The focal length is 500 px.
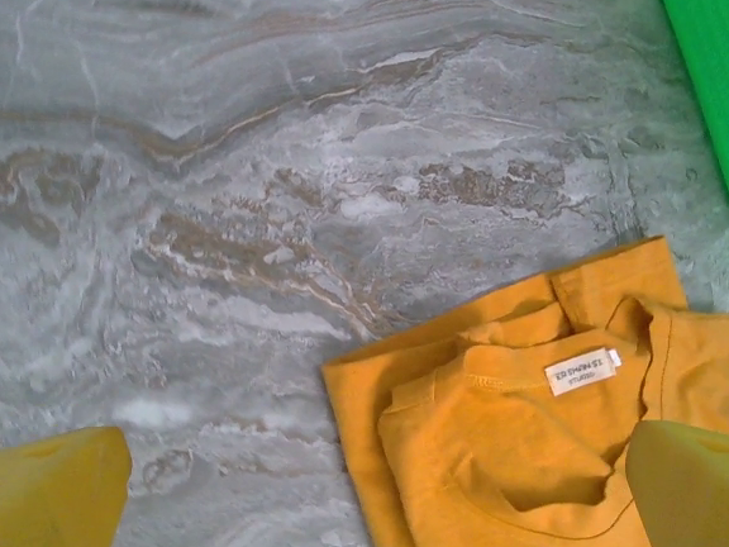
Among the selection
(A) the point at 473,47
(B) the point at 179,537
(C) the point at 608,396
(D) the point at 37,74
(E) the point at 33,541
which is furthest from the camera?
(A) the point at 473,47

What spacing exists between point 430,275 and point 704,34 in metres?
0.34

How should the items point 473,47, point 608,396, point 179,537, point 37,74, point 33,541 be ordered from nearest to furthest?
point 33,541
point 179,537
point 37,74
point 608,396
point 473,47

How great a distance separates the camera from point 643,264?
34.2cm

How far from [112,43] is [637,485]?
301 millimetres

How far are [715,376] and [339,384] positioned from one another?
0.27 m

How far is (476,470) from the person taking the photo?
0.810 feet

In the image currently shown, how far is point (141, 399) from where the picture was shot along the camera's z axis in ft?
0.74

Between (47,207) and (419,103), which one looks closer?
(47,207)

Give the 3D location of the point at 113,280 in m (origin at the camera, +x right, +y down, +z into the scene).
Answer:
(-0.119, 0.003, 0.235)

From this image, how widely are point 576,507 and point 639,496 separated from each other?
18.1cm

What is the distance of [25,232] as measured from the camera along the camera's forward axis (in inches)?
8.94

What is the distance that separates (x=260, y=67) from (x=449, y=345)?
195 millimetres

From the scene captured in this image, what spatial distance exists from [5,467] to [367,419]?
186 mm

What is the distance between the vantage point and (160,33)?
274 mm

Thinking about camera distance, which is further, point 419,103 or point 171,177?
point 419,103

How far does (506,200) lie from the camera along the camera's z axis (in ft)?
1.08

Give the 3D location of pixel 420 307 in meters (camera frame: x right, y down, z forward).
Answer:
(0.033, 0.019, 0.288)

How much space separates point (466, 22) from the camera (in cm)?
35.9

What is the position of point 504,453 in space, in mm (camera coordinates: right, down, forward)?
(72, 93, 255)

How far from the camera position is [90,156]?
24.5 cm

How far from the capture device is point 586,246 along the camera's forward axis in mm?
344

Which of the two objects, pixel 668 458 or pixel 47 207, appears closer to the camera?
pixel 668 458
